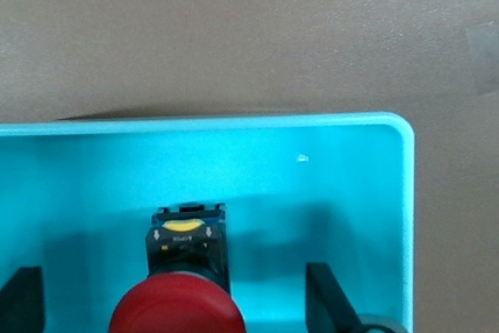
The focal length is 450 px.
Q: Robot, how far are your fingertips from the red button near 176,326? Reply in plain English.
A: From the fingertips, the distance to the red button near 176,326 comes to 1.7 inches.
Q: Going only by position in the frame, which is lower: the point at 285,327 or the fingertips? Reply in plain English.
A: The point at 285,327 is lower in the frame.
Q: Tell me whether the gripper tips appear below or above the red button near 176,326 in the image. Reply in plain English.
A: The gripper tips appear above the red button near 176,326 in the image.
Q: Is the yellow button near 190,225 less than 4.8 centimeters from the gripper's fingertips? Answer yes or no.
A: yes
